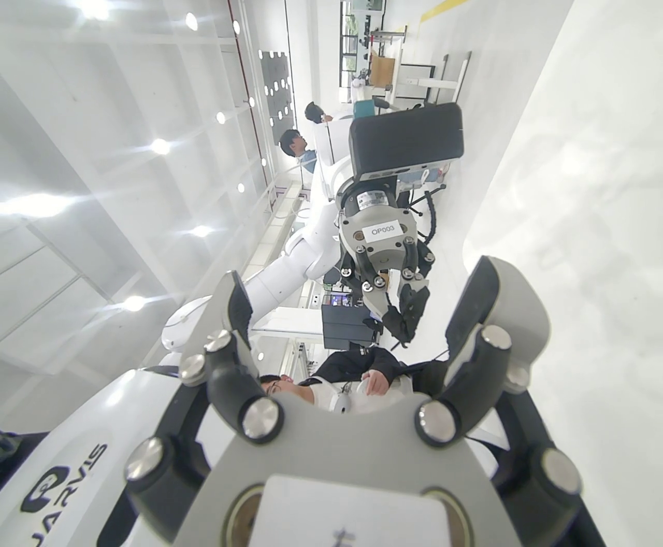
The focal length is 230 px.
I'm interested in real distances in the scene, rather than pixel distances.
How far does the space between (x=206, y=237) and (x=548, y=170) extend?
590.8 cm

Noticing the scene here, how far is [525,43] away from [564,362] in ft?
6.319

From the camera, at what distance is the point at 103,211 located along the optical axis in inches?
134.16

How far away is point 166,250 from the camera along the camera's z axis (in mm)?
4271

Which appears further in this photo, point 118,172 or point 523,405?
point 118,172

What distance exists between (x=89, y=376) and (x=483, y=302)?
212.63 inches

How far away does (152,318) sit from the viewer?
14.127ft

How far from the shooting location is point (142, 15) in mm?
3671

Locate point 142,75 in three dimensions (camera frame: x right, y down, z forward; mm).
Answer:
(-3410, -2941, 3750)

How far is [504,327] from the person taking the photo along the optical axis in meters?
0.077

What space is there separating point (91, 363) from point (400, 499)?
554.6cm

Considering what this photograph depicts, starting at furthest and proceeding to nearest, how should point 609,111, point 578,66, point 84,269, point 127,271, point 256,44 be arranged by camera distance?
point 256,44 > point 127,271 > point 84,269 > point 578,66 > point 609,111

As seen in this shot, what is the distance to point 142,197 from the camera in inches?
151.55

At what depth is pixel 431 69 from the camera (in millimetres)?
2866

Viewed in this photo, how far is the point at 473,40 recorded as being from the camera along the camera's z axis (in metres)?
1.991

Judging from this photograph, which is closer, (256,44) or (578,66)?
(578,66)

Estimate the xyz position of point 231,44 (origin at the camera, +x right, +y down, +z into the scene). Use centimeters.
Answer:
(-279.7, -494.3, 538.8)

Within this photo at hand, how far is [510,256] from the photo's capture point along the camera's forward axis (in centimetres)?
37.2

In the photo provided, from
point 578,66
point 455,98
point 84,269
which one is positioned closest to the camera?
point 578,66

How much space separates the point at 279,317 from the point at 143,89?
4.811 metres

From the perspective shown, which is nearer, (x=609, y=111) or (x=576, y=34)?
(x=609, y=111)

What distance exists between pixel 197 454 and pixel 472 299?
0.105m

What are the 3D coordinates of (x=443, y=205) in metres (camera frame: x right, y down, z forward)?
(0.973, -0.532, 2.443)
